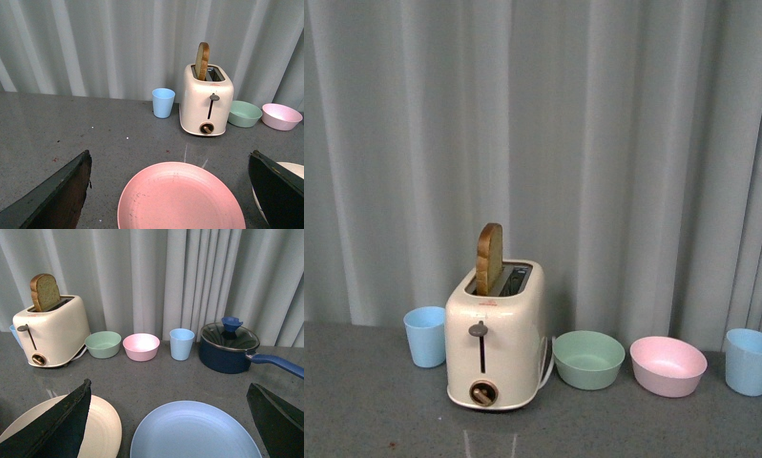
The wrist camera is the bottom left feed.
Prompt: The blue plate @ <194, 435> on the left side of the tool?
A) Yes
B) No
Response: B) No

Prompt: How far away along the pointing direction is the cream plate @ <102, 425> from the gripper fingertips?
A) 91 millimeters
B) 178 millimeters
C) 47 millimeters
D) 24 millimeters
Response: B) 178 millimeters

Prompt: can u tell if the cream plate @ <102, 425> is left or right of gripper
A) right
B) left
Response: B) left

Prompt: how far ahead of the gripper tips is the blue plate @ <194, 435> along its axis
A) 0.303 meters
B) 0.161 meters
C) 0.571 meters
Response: B) 0.161 meters

